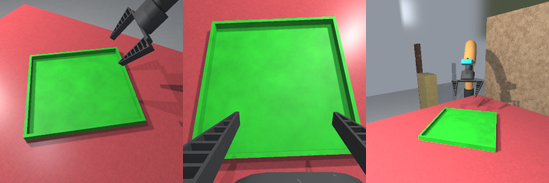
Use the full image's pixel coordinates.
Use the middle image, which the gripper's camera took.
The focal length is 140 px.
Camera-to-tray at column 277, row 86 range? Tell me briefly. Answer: I'd say 11.5 in.
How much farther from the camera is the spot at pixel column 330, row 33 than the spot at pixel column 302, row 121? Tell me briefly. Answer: 2.6 in more distance.
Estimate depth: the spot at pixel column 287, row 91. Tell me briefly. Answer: I'd estimate 11.3 in.
